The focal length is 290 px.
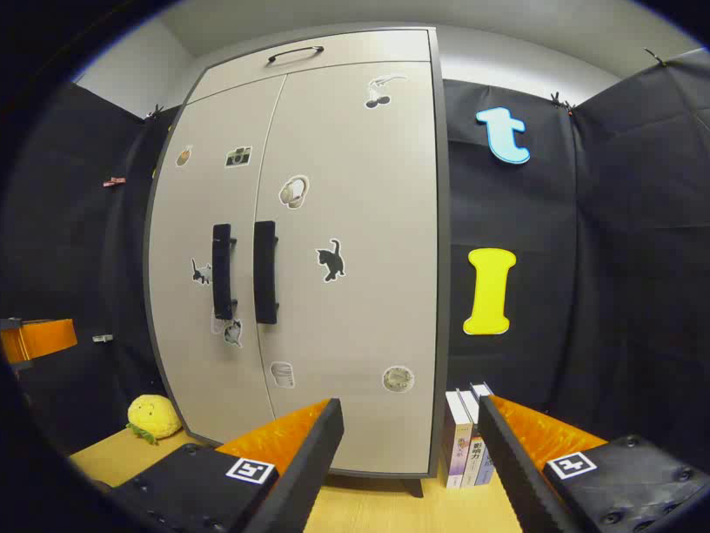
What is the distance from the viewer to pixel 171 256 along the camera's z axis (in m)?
0.409

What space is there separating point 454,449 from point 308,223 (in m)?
0.502

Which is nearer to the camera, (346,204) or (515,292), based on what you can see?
(346,204)

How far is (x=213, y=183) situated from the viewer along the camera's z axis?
0.390 metres

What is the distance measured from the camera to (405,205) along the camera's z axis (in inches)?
13.45

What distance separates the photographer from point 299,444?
0.316ft

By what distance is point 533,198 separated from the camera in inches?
30.39

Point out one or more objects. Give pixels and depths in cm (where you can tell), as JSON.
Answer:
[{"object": "cabinet", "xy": [351, 305], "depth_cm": 35.7}, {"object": "yellow plush toy", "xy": [152, 414]}]

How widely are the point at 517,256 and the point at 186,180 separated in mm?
919

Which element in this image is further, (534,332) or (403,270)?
(534,332)

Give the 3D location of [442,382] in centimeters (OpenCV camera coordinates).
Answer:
(11.6, 18.5, 34.3)

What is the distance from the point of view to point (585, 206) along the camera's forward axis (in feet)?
2.327

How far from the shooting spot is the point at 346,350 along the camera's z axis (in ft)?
1.185

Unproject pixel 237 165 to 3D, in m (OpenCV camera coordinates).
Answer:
(-0.191, -0.176, 0.382)

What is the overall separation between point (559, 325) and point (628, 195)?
57.5cm

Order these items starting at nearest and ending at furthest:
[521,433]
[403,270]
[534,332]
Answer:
1. [521,433]
2. [403,270]
3. [534,332]

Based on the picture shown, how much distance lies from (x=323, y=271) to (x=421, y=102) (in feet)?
1.016

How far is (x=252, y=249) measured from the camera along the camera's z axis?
0.378m
